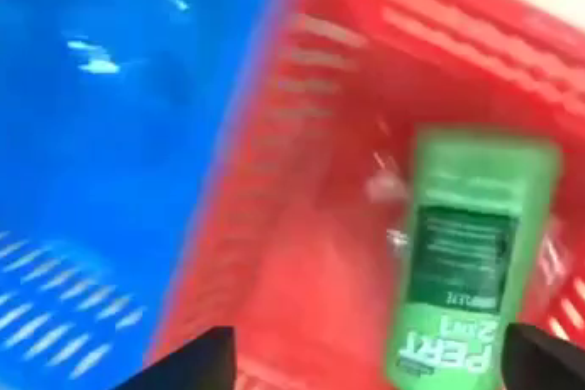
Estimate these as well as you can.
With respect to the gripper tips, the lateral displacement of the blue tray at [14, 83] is 4.6 in to the left.
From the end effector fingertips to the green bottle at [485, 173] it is 2.4 in.
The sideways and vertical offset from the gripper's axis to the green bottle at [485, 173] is 1.1 in to the right and 1.1 in up.
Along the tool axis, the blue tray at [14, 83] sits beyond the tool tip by 3.8 in.
